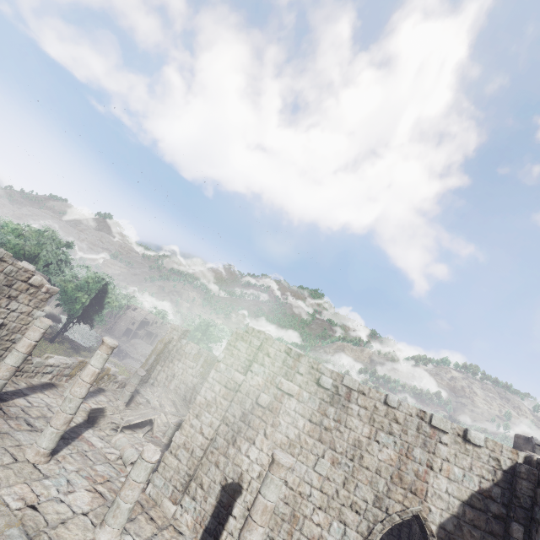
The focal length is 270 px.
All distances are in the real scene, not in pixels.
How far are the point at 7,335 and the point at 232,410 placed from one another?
10.6 m

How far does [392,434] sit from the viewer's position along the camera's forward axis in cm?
903

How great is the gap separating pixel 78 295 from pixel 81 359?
56.7ft

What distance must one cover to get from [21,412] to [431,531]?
14.7 meters

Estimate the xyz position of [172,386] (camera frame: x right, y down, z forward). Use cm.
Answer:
(-760, 905, 2106)

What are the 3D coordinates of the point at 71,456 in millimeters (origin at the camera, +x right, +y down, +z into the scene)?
(-6945, 6533, 9438)

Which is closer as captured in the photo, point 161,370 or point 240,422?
point 240,422

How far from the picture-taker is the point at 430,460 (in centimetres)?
852

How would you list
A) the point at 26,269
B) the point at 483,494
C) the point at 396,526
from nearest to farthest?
the point at 483,494 → the point at 26,269 → the point at 396,526

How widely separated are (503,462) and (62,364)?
64.2 feet

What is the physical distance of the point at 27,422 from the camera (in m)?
10.1

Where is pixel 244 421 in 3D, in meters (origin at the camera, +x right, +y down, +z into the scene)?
(-0.96, 5.66, 10.09)

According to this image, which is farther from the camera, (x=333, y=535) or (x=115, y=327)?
(x=115, y=327)

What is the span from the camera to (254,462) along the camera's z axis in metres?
9.46

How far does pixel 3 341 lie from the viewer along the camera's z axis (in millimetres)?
11914

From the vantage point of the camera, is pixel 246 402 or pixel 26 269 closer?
pixel 246 402

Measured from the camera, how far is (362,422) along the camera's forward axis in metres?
9.38

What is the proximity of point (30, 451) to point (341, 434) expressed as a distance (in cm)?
990

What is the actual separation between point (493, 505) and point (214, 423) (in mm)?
8823

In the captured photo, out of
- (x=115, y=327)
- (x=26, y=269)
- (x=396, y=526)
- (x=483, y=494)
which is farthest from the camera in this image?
(x=115, y=327)

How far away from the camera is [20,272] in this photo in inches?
458

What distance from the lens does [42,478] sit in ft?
25.8

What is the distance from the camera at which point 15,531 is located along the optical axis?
5.70 m
